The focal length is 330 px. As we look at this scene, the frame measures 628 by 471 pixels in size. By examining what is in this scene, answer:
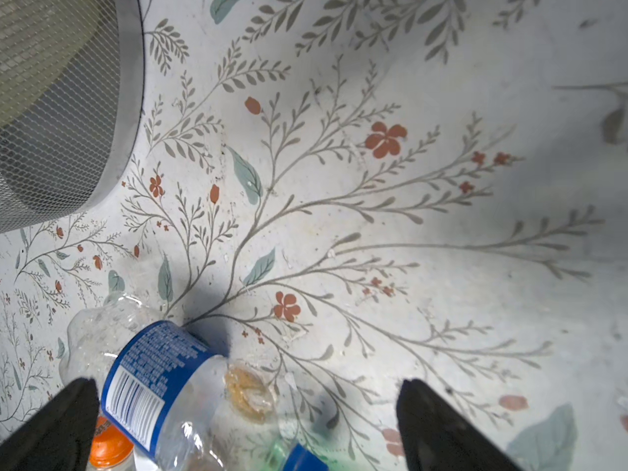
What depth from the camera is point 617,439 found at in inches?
5.32

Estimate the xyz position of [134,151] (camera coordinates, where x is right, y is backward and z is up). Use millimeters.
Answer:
(-117, -196, 51)

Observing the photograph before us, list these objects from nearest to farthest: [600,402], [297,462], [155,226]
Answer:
[600,402], [297,462], [155,226]

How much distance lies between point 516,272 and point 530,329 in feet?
0.06

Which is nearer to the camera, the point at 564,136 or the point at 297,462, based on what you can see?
the point at 564,136

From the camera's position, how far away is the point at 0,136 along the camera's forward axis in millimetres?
133

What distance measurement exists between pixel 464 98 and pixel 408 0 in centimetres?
3.9

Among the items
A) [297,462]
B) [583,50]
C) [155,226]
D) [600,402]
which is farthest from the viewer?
[155,226]

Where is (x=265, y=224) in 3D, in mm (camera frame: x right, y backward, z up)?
(-26, -169, 6)

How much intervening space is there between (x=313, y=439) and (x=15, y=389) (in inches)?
16.48

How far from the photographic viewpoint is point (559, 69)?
4.52 inches

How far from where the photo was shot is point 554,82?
4.58 inches

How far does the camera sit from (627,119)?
113 mm

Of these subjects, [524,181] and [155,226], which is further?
[155,226]

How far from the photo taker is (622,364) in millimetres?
129

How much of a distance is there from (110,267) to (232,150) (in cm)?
14.6

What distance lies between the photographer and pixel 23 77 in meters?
0.13

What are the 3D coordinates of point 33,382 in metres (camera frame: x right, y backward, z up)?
(-0.319, -0.338, -0.157)

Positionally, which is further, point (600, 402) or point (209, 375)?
point (209, 375)

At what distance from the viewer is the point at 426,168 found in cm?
13.5

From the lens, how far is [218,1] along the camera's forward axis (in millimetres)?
150

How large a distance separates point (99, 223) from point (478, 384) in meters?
0.24

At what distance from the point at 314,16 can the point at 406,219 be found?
8.7cm
